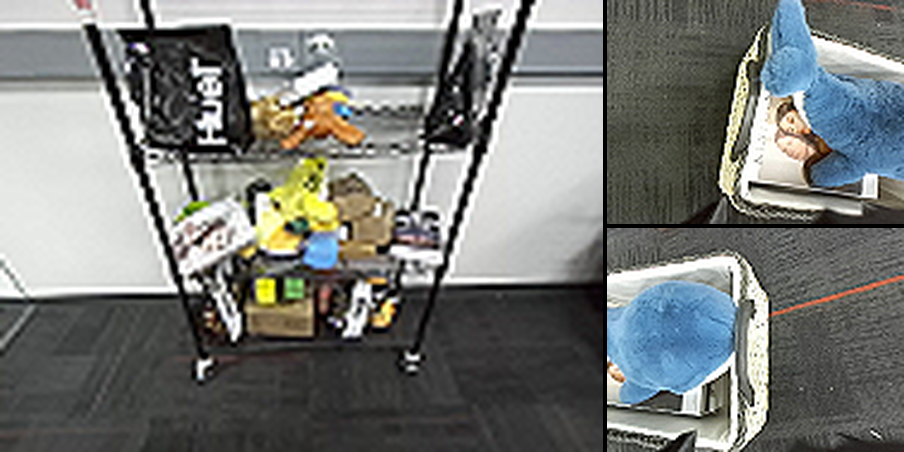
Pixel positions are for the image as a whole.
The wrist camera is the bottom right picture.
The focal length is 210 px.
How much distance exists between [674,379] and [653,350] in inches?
1.70

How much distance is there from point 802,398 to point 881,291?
0.246 metres

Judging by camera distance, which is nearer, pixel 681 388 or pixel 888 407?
pixel 681 388

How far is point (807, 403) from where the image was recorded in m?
0.409

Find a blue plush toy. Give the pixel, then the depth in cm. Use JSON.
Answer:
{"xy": [665, 338], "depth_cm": 22.1}

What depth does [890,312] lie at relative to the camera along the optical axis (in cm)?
40.3

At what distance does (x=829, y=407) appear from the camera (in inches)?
15.78

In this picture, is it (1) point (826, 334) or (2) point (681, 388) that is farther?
(1) point (826, 334)

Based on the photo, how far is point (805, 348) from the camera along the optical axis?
1.392 ft

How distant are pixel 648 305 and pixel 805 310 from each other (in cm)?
30.6

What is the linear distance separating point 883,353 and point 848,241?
0.746 ft

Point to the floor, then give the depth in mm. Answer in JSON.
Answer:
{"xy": [848, 372], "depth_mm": 403}

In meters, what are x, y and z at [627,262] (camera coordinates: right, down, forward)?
(-0.367, -0.222, 0.556)

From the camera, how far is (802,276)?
0.445 metres

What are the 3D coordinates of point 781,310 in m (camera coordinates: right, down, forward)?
(0.054, -0.062, 0.445)

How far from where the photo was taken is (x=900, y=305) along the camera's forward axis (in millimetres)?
401

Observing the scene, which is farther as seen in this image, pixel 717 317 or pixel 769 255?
pixel 769 255

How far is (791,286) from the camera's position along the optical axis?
0.448 meters

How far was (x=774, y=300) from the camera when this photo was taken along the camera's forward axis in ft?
1.480

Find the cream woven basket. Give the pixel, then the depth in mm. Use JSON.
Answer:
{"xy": [755, 372], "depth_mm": 343}
